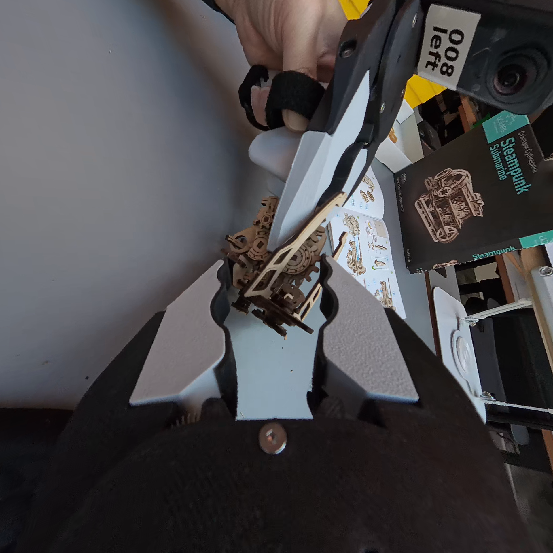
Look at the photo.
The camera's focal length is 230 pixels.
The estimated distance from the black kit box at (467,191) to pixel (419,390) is 0.386 meters.
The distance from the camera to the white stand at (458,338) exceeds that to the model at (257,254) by 0.282 meters.
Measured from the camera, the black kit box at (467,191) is 0.331 meters away.
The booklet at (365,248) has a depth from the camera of 0.306 meters.
